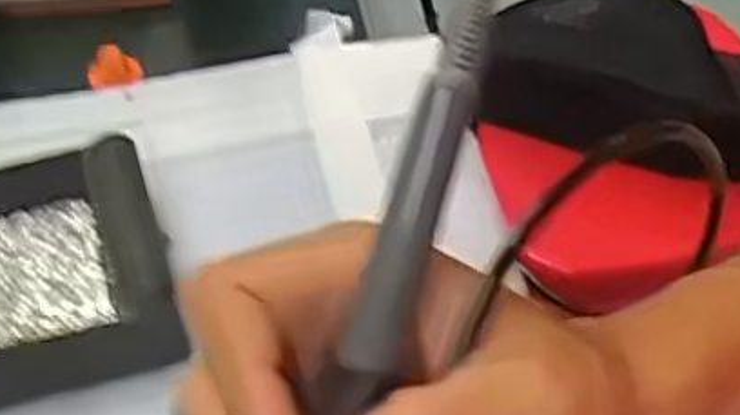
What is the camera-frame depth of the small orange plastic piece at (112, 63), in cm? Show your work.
Edge pixels: (86, 72), (145, 72)
Real span across the view ≈ 2.2 cm
Span in the image = 145 - 86 = 59 px
Focal length ≈ 1070 px
Depth = focal length * real span / span in the image = 1070 * 2.2 / 59 = 39.9 cm
